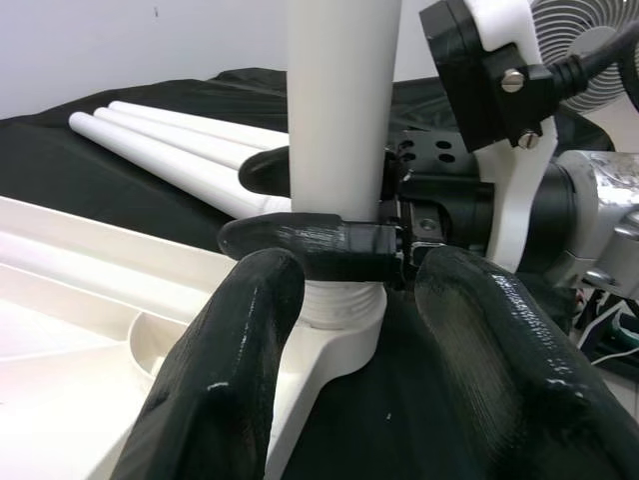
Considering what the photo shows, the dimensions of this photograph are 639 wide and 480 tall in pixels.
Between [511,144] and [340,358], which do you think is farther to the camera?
[340,358]

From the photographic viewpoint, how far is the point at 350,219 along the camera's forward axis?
0.154 m

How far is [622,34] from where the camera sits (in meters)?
0.123

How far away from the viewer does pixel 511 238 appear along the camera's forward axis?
14.7 cm

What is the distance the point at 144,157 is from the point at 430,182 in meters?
0.286

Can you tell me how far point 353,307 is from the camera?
18.1 cm

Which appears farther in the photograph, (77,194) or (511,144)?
(77,194)

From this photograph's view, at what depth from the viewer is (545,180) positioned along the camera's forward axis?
6.08 inches

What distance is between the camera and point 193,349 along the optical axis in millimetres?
62

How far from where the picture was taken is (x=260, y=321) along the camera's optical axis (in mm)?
68

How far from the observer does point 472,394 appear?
0.071 metres

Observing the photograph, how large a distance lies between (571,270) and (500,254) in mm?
33

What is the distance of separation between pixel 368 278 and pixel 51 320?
0.187m

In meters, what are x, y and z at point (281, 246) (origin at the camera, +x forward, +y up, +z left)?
(0.146, -0.003, 0.016)

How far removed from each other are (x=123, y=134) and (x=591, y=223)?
385mm

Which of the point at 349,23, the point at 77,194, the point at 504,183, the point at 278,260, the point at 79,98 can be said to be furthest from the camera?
the point at 79,98

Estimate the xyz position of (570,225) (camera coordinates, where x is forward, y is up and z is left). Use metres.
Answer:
(0.153, 0.005, -0.094)

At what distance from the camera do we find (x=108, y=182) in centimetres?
34.3

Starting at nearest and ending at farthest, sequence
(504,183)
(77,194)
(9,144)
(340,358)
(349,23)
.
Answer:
(349,23)
(504,183)
(340,358)
(77,194)
(9,144)

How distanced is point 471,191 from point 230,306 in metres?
0.113

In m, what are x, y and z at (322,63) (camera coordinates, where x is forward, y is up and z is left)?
(0.125, 0.054, 0.000)

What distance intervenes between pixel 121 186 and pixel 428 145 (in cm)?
27.4
